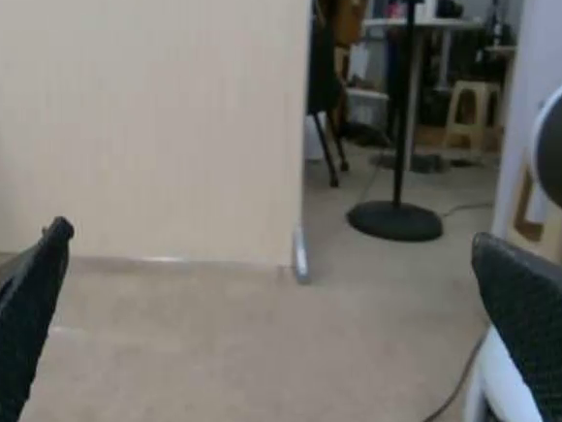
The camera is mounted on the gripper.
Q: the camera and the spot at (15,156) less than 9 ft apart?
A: Yes.
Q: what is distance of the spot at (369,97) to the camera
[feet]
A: 12.7 ft, roughly.
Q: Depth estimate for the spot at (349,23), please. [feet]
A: Roughly 13.8 ft.
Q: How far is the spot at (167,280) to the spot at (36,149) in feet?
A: About 1.8 ft apart.
